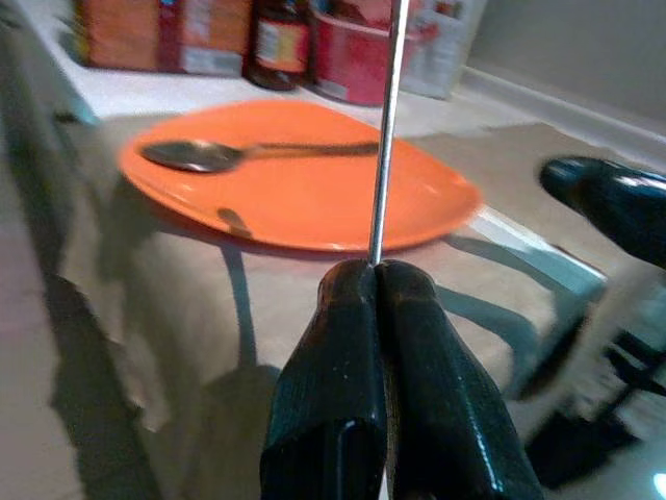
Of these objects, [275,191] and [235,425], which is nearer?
[235,425]

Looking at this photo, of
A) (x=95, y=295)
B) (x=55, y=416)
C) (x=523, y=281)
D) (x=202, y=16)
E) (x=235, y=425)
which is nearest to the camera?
(x=235, y=425)

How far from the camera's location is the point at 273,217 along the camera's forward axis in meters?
0.24

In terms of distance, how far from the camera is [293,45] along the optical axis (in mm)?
467

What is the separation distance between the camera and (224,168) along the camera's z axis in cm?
27.2

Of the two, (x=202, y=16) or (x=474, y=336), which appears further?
(x=202, y=16)

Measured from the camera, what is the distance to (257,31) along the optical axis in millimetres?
465

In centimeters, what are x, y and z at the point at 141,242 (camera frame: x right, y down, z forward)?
(-11.4, -0.4, 24.5)

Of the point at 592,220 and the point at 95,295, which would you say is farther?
the point at 95,295

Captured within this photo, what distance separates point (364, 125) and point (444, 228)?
18.4cm

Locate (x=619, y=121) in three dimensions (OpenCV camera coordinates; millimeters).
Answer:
(381, -173, 567)

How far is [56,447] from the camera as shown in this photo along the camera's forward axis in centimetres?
83.7

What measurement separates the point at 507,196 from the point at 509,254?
0.329 feet

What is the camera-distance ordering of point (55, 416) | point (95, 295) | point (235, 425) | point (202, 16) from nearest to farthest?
point (235, 425) < point (95, 295) < point (202, 16) < point (55, 416)

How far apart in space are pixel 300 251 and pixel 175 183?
3.30 inches

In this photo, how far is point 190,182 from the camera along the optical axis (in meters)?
0.25

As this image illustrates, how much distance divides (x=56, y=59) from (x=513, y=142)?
509 mm

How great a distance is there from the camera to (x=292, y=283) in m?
0.21

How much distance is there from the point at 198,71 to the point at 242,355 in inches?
15.74

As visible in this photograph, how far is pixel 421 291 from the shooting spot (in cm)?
7.9

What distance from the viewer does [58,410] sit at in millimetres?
888

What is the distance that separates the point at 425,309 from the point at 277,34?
46.2 cm

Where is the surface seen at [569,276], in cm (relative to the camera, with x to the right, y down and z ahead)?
(14.7, 1.7, 26.7)
